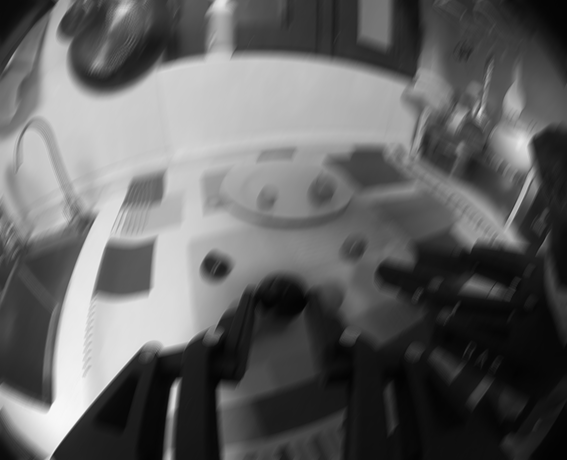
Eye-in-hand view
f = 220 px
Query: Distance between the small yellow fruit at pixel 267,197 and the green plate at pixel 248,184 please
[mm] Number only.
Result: 74
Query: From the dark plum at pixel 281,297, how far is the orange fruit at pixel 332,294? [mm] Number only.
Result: 99
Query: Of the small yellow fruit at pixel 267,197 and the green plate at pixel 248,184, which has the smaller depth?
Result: small yellow fruit
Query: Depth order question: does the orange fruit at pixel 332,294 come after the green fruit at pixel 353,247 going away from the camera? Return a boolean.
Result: false
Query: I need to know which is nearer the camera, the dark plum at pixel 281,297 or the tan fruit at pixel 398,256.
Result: dark plum
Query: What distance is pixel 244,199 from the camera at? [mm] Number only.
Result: 322
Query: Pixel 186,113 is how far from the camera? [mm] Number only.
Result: 352
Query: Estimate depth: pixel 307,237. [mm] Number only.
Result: 281
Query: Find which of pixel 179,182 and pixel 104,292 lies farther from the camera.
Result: pixel 179,182
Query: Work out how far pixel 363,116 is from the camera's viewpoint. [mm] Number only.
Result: 481
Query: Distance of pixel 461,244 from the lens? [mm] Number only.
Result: 280
